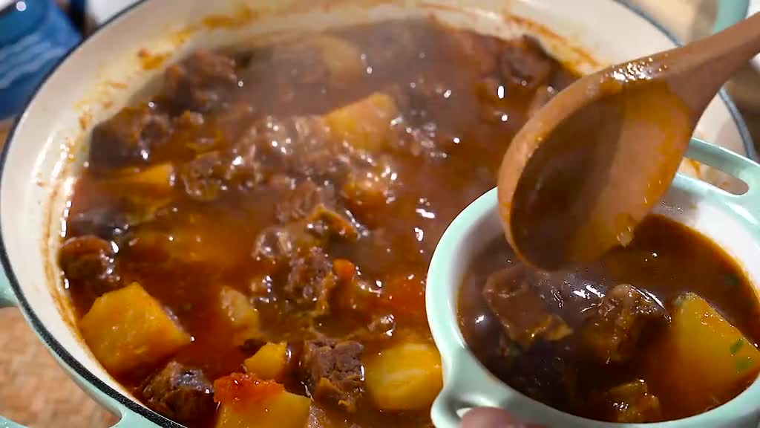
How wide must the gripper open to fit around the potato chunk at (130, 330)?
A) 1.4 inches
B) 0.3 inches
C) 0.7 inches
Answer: A
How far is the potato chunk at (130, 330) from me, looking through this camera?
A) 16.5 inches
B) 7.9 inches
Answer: A
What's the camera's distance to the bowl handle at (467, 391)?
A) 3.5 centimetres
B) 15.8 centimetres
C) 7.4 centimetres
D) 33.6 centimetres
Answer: D
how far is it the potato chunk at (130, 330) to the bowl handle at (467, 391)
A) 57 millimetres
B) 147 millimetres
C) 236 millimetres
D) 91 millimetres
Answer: B
